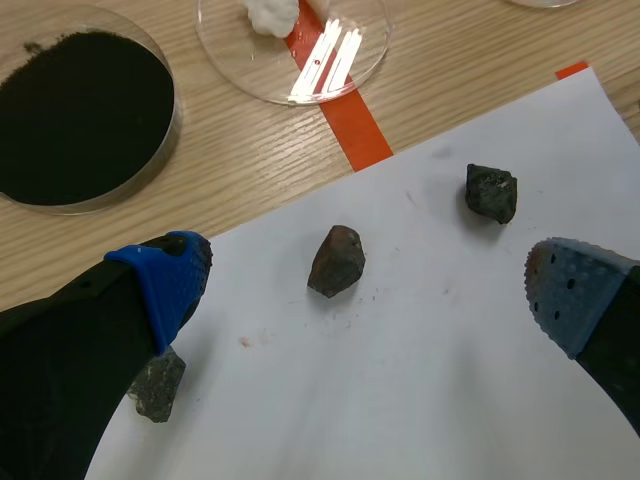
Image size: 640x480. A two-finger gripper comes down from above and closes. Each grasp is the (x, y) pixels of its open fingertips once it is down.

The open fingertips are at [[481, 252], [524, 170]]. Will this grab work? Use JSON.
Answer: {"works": true}

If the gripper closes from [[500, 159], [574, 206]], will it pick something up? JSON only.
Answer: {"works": false, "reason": "misses"}

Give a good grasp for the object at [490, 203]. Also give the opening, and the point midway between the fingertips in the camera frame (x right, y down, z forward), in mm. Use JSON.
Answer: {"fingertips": [[466, 241], [496, 159]], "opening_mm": 42, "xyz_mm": [69, -21, 172]}

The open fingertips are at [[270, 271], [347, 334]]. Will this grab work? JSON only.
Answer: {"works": false, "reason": "slips"}

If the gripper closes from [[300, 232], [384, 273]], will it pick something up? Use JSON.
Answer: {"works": true}

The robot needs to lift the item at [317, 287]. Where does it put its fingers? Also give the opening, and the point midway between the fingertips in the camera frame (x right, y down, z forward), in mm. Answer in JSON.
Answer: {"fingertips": [[291, 240], [383, 285]], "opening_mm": 41, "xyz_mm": [6, 6, 159]}

